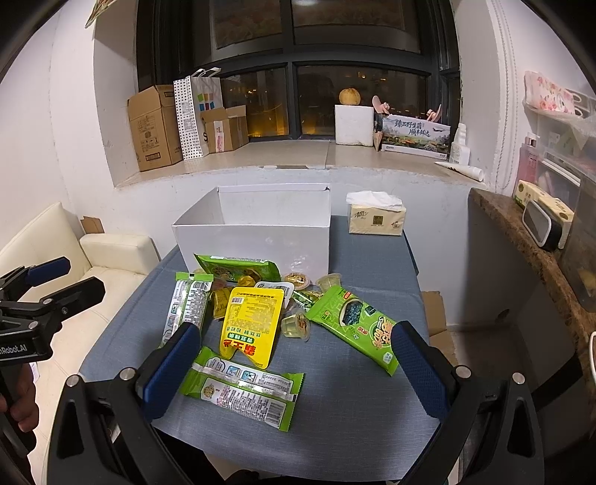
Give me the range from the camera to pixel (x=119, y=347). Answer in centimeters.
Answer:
About 29.7 cm from the camera.
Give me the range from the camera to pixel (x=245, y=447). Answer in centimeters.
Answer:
About 19.4 cm from the camera.
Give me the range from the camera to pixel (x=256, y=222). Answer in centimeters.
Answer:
About 57.8 cm from the camera.
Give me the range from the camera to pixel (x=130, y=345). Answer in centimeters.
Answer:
About 30.4 cm from the camera.
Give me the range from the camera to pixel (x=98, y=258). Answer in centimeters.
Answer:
About 92.7 cm from the camera.
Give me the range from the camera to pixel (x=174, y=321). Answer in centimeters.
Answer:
About 31.6 cm from the camera.
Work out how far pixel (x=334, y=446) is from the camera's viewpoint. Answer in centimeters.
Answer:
Pixel (x=334, y=446) sits about 19.2 cm away.
